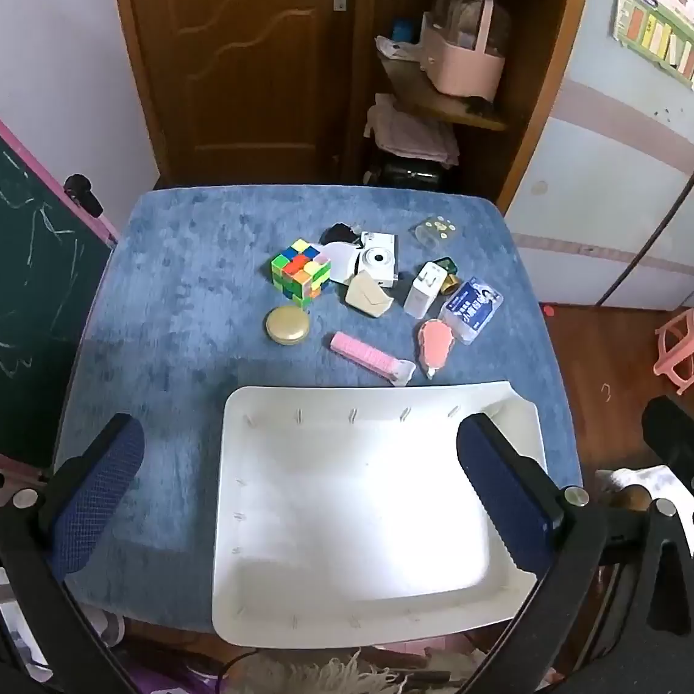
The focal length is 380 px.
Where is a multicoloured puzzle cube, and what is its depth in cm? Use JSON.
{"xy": [300, 272], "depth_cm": 44.9}
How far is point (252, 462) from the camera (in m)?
0.372
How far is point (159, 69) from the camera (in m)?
1.141
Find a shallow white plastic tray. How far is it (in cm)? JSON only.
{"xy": [354, 527], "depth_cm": 33.3}
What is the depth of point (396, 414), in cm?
38.5
